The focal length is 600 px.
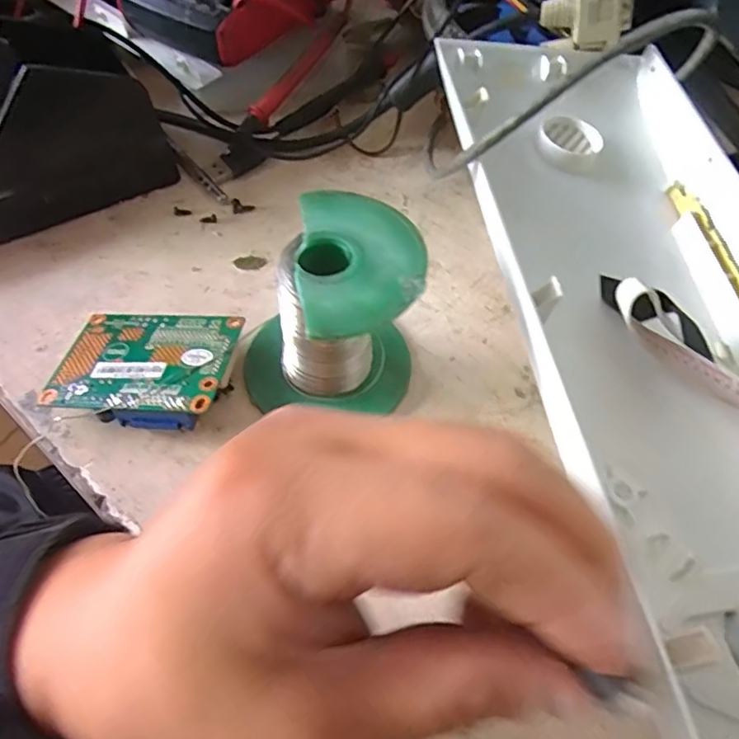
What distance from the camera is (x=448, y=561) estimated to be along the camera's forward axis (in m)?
0.10

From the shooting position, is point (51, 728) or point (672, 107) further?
point (672, 107)

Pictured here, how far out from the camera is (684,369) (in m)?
0.23

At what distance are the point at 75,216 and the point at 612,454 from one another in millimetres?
272

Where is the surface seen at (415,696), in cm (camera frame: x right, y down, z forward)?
(0.9, 6.3, 11.6)

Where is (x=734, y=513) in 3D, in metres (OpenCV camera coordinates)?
(0.124, 0.049, 0.205)

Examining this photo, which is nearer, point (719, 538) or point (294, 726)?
point (294, 726)

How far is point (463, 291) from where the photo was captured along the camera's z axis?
0.937 ft

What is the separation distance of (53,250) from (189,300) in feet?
0.25

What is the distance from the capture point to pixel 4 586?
0.15 metres

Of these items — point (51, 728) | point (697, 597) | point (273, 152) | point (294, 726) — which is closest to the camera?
point (294, 726)

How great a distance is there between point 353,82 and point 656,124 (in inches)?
6.65

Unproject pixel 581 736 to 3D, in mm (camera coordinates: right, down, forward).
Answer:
(65, 112, 184)

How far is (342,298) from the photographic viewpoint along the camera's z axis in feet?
0.64

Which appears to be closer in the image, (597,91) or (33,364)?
(33,364)

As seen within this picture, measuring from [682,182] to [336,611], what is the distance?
0.26 m

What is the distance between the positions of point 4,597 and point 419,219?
0.24 metres

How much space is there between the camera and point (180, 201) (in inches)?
12.23

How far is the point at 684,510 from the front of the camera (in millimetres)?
201

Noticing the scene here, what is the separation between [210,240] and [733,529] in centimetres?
25.1

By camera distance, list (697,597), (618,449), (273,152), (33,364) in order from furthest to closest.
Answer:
1. (273,152)
2. (33,364)
3. (618,449)
4. (697,597)

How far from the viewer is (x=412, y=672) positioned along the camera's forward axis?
0.12 metres

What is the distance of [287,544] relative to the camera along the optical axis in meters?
0.10
